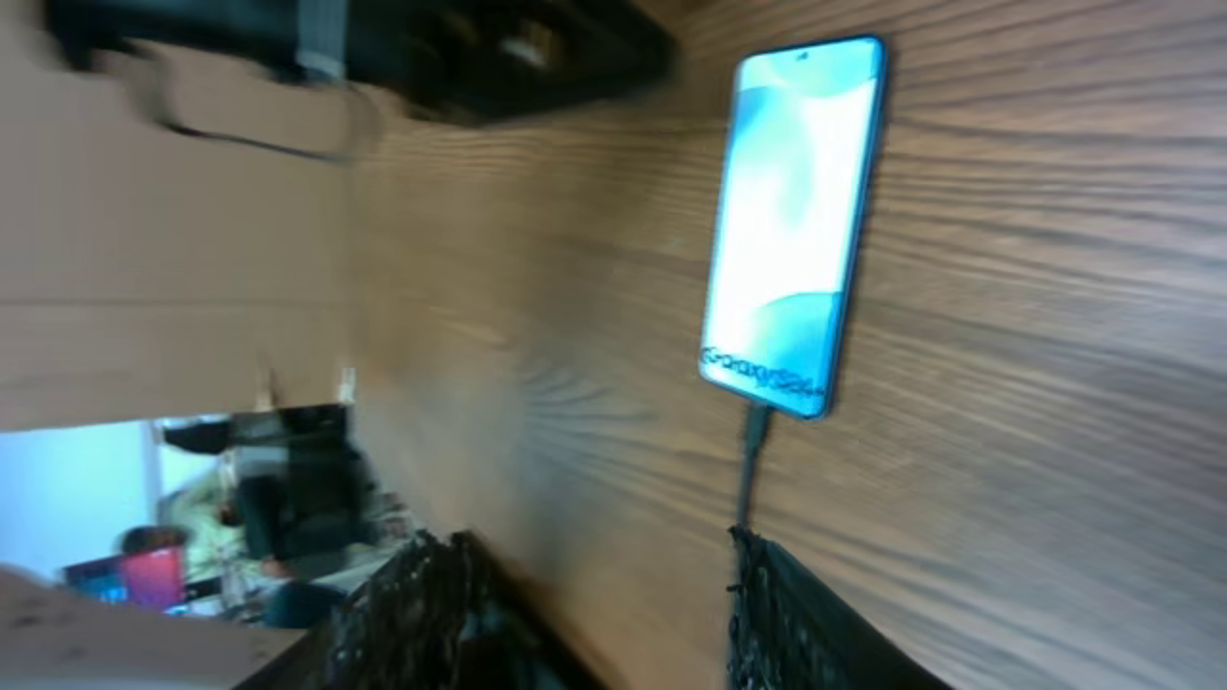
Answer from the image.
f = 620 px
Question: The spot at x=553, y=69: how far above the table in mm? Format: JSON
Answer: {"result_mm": 123}

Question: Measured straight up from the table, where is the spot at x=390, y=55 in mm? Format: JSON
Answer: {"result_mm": 169}

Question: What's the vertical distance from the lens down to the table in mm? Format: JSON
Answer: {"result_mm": 241}

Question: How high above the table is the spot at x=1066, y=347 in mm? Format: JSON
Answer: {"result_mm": 0}

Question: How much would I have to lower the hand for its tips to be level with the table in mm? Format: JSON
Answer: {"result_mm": 185}

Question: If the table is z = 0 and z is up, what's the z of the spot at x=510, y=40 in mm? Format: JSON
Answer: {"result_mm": 137}

